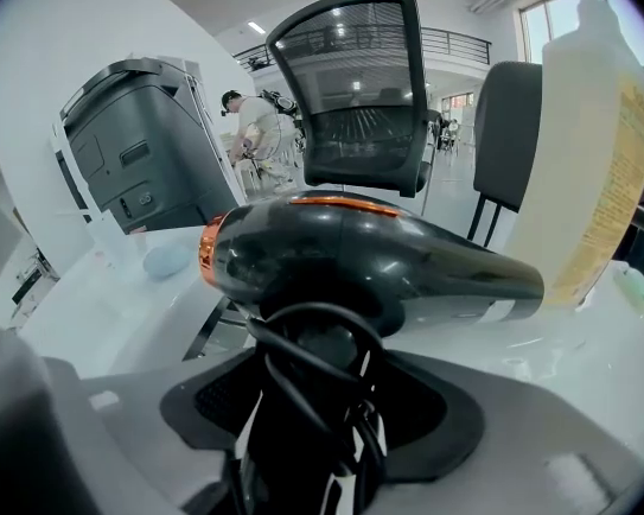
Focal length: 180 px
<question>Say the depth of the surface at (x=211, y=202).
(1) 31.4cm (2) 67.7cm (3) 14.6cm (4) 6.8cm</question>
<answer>2</answer>
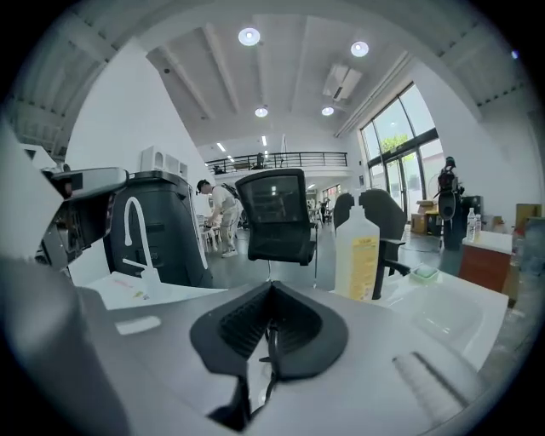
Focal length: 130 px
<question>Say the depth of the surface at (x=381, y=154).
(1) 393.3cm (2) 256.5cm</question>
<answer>1</answer>
